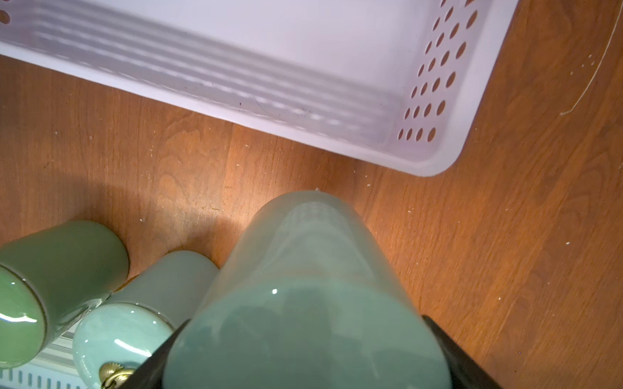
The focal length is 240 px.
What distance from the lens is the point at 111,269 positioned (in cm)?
22.0

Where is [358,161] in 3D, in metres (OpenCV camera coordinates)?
(0.041, -0.028, 0.216)

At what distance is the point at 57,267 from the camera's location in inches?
6.99

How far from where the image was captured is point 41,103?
21.2 centimetres

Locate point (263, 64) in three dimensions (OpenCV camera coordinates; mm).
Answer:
(-40, -100, 201)

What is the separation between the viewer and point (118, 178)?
22.4 cm

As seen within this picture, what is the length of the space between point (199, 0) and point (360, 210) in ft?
0.688

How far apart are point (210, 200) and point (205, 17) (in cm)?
14.2

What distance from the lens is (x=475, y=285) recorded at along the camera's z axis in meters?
0.238

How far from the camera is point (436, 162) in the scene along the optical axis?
0.134m

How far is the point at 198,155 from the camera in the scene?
0.219m

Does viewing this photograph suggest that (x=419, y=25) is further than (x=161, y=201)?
No

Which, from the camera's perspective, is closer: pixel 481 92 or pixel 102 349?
pixel 481 92

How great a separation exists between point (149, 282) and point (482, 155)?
289 millimetres

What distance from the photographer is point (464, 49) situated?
132mm

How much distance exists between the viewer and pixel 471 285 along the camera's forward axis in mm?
238

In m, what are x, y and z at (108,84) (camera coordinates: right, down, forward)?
(-0.108, -0.055, 0.129)

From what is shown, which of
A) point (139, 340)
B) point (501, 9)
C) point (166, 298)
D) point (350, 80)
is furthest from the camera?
point (350, 80)

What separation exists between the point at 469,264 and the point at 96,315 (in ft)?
0.990

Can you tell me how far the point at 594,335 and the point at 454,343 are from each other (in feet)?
1.000

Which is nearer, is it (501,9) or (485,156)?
(501,9)

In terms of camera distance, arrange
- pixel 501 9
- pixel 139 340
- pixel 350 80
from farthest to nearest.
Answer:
pixel 350 80, pixel 139 340, pixel 501 9

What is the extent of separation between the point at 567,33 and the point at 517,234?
0.515 feet
